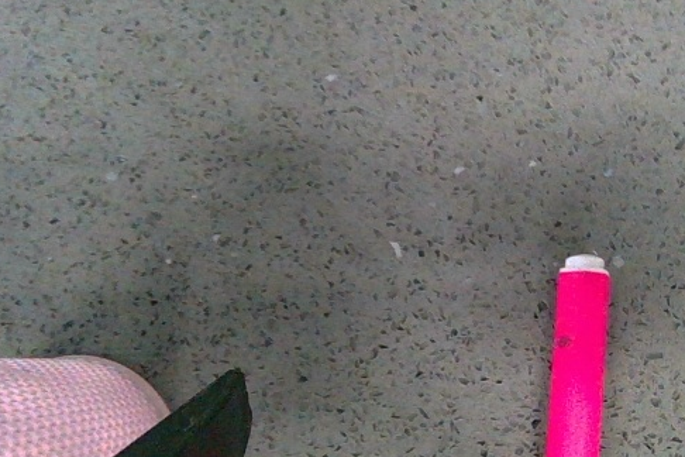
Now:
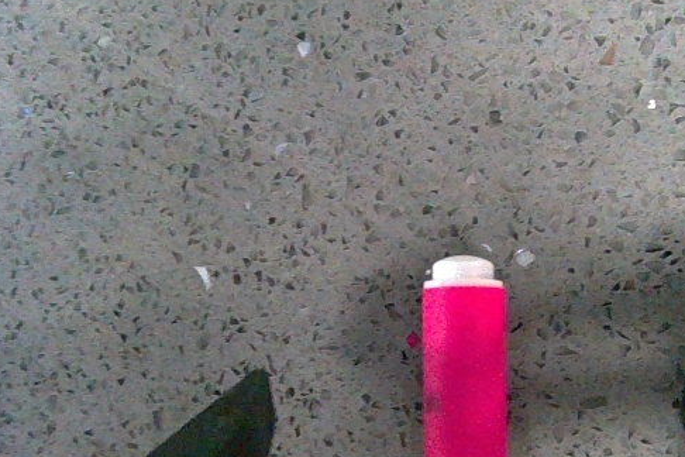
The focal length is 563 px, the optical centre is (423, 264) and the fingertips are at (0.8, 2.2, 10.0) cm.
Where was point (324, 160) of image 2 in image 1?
[490, 182]
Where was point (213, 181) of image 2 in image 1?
[408, 185]
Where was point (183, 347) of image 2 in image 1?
[377, 295]
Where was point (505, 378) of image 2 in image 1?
[605, 334]
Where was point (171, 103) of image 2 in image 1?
[380, 128]
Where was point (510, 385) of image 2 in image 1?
[605, 342]
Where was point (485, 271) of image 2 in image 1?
[599, 264]
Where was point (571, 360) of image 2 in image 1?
[642, 328]
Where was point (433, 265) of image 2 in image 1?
[566, 259]
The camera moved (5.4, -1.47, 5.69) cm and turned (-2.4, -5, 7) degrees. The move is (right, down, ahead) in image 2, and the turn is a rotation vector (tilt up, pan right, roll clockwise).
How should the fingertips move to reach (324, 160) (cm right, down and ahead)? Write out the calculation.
Match in image 1: (490, 182)
Lens distortion: small
Corrected for the turn = (490, 182) rotated by (2.4, 5, -7) degrees = (529, 146)
Shift in x = 529 - 324 = 205 px
Pixels from centre = 529 - 423 = 106 px
Depth = (focal length × move right - pixels from centre × move ahead) / shift = (563 × 5.4 - 106 × 5.69) / 205 = (3040.2 - 603.14) / 205 = 2437.06 / 205 = 11.9 cm
Right of the camera = (x - centre x) × depth / focal length = (324 - 423) × 11.9 / 563 = -2.1 cm
Down from the camera = (y - centre y) × depth / focal length = (160 - 264) × 11.9 / 563 = -2.2 cm
Offset = (right, down, depth) - fingertips = (-2.1, -2.2, 11.9) - (0.8, 2.2, 10.0) = (-2.9, -4.4, 1.9) cm
Would the fingertips close on that exact spot? no
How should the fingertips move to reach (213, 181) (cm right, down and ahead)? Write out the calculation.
Match in image 1: (408, 185)
Lens distortion: small
Corrected for the turn = (408, 185) rotated by (2.4, 5, -7) degrees = (446, 160)
Shift in x = 446 - 213 = 233 px
Pixels from centre = 446 - 423 = 23 px
Depth = (focal length × move right - pixels from centre × move ahead) / shift = (563 × 5.4 - 23 × 5.69) / 233 = (3040.2 - 130.87) / 233 = 2909.33 / 233 = 12.5 cm
Right of the camera = (x - centre x) × depth / focal length = (213 - 423) × 12.5 / 563 = -4.7 cm
Down from the camera = (y - centre y) × depth / focal length = (181 - 264) × 12.5 / 563 = -1.8 cm
Offset = (right, down, depth) - fingertips = (-4.7, -1.8, 12.5) - (0.8, 2.2, 10.0) = (-5.5, -4.0, 2.5) cm
Would the fingertips close on that exact spot? no
